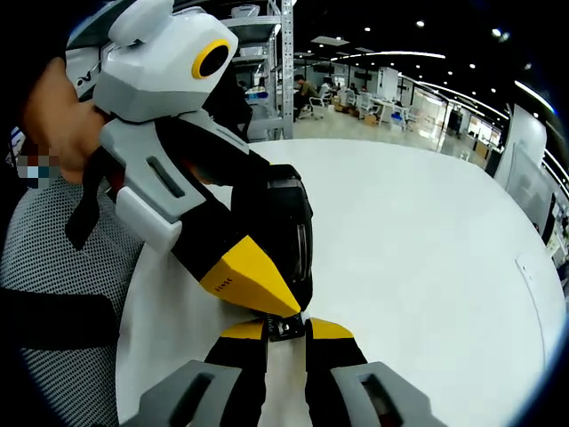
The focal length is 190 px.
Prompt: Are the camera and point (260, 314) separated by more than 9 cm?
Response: Yes

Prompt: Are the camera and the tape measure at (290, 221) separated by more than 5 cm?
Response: Yes

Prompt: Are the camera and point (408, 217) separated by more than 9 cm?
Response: Yes

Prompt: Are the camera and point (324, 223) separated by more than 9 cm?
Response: Yes

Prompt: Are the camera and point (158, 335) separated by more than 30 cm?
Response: No

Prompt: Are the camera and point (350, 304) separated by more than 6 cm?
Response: Yes

